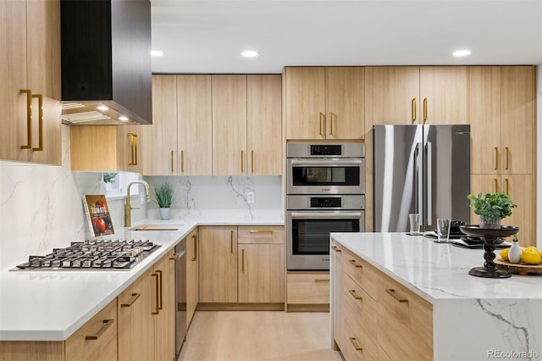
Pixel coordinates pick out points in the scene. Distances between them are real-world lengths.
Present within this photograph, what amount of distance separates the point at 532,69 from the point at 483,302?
3.96 meters

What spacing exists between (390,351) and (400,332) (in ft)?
0.68

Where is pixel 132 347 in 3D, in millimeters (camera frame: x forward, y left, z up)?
(2117, 591, -711)

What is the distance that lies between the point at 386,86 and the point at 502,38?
1162mm

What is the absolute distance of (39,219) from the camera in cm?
280

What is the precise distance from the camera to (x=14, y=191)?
250 centimetres

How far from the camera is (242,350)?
3799mm

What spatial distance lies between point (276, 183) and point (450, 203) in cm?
185

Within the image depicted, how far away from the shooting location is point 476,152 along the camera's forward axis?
189 inches

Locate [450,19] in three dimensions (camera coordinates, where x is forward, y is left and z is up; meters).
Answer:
(3.43, -1.24, 1.12)

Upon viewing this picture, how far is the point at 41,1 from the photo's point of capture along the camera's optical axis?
6.56ft

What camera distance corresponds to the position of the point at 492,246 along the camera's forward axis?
2021 millimetres

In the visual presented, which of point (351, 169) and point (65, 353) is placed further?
point (351, 169)

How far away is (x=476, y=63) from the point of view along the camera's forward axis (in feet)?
15.6

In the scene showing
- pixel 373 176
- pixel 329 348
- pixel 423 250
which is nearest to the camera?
pixel 423 250

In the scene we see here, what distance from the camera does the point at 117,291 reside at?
184 cm

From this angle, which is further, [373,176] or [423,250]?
[373,176]

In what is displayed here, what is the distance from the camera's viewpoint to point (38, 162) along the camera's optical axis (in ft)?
6.27

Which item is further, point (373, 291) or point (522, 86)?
point (522, 86)

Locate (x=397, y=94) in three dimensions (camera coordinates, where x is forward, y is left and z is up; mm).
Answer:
(4812, -1229, 834)

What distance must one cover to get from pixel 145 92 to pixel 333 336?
2.26 m

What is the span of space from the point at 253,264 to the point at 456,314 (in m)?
3.41

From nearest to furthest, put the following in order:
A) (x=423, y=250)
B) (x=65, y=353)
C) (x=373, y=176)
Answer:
(x=65, y=353) → (x=423, y=250) → (x=373, y=176)
